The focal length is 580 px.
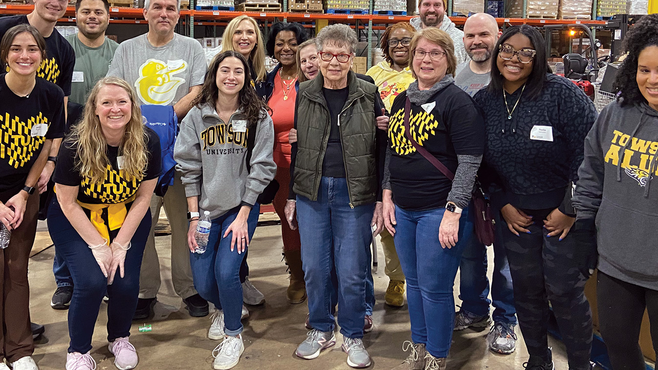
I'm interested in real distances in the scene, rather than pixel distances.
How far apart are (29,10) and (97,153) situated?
534 cm

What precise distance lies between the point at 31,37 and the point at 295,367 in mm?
2037

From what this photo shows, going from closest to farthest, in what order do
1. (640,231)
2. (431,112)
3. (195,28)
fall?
(640,231), (431,112), (195,28)

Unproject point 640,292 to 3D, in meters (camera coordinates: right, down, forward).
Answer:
(1.09, 0.38, 2.02)

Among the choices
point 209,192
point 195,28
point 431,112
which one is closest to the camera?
point 431,112

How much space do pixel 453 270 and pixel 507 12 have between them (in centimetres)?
716

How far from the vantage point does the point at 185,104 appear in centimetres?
336

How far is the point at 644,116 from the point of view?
197 cm

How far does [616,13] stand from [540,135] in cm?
781

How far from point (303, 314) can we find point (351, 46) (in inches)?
69.9

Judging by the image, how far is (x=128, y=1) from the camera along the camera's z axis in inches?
275

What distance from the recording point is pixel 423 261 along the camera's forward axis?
259 cm

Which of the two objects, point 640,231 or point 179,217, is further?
point 179,217

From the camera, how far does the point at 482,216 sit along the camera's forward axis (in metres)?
2.61

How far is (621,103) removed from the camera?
2064 millimetres

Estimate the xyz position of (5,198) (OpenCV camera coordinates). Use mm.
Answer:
(-1550, 65, 2820)

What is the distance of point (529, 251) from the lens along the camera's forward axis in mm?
2466

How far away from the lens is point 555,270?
7.82 ft

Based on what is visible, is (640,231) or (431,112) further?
(431,112)

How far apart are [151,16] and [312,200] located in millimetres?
1510

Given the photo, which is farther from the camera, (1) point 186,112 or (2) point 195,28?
(2) point 195,28

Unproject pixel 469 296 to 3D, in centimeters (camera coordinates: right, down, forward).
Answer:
(82, 64, 335)

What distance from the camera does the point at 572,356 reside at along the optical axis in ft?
8.36
